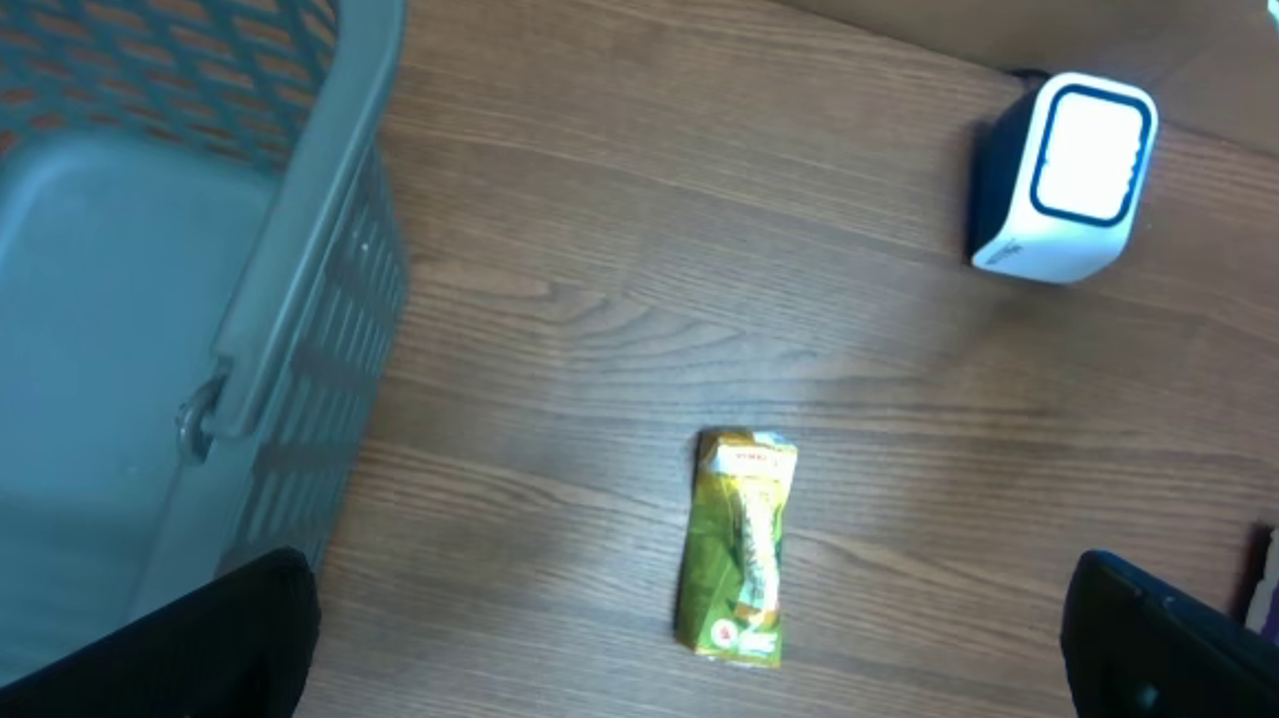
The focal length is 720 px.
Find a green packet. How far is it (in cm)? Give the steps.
Pixel: (727, 613)
Opposite edges: (727, 659), (744, 433)
Apparent size = √((744 − 727)² + (659 − 433)²) = 227 px
Real size ≈ 13.1 cm
Distance = focal length × real size ÷ apparent size = 720 × 13.1 ÷ 227 = 41.6 cm
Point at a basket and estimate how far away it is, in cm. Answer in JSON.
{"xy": [188, 267], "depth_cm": 42.7}
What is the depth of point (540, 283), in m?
0.470
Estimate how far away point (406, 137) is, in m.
0.473
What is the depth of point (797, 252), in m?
0.503
